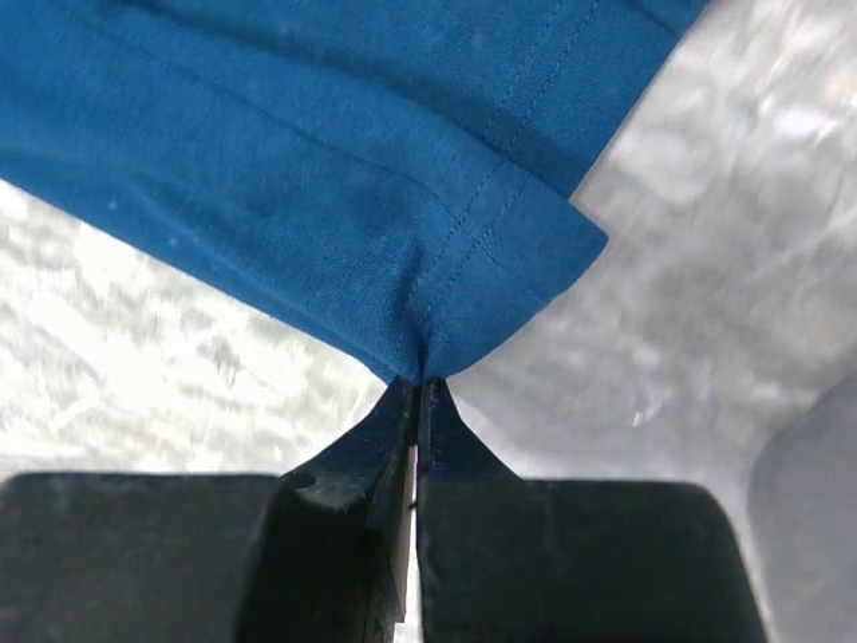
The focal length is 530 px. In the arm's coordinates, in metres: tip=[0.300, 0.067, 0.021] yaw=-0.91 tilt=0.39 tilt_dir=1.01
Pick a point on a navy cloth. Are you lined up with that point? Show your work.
Navy cloth: pixel (364, 166)
Where the gripper would land: (427, 360)
Gap right in the image ≈ -0.014 m
Gap up in the image ≈ 0.058 m
Image right, in the arm's axes = (cos(yaw), sin(yaw)) = (cos(-0.91), sin(-0.91)) = (0.614, -0.790)
Image up, in the arm's axes = (-sin(yaw), cos(yaw)) = (0.790, 0.614)
Move = gap right × image right + gap up × image up = -0.014 × (0.614, -0.790) + 0.058 × (0.790, 0.614) = (0.037, 0.047) m
Target = tip + move = (0.300, 0.067) + (0.037, 0.047) = (0.337, 0.114) m
Distance to move = √(0.037² + 0.047²) = 0.060 m
Lined up (within 0.02 m)? 0.060 ≥ 0.02, so no
